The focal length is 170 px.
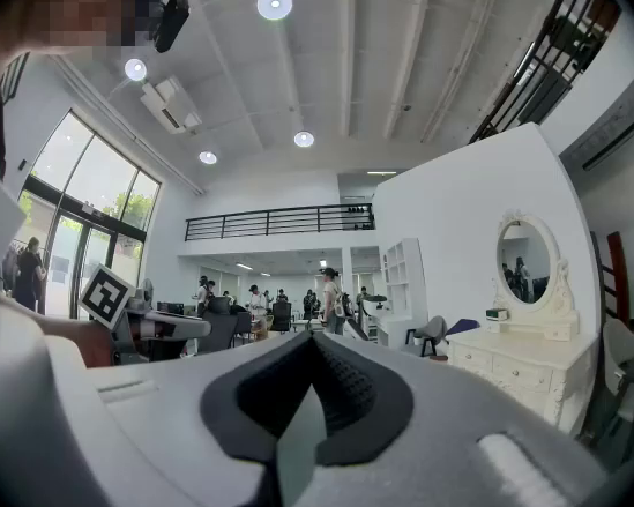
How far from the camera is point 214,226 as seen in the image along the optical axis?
4717mm

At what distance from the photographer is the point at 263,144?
4.742m

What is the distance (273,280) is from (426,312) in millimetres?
4988

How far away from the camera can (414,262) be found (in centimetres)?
223.2

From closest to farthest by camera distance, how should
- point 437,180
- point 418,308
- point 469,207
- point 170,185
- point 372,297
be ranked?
point 469,207 < point 437,180 < point 418,308 < point 372,297 < point 170,185

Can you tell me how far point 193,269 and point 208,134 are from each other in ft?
14.032

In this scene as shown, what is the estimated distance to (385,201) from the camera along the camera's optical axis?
346.2 centimetres

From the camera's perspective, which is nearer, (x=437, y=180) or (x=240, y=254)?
(x=437, y=180)

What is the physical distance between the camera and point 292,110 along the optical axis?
3.664 metres

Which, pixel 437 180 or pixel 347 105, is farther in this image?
pixel 347 105

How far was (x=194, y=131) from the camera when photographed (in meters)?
3.759

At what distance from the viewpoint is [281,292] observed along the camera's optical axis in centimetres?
565.7

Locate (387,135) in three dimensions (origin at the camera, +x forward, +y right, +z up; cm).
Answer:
(464.6, 222.3, 367.8)

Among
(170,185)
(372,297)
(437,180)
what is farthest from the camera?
(170,185)

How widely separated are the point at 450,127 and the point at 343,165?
365.2 centimetres

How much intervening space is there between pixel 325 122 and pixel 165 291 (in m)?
6.663

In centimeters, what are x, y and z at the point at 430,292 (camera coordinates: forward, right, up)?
(201.9, 146.0, -51.3)

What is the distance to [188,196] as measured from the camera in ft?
15.809

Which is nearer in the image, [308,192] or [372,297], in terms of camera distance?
[372,297]

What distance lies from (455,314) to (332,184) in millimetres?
4274

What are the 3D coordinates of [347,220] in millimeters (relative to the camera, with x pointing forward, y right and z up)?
(4556, 798, 889)

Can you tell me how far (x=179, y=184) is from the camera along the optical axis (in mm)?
4401

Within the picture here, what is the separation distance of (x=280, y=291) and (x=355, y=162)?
4785mm
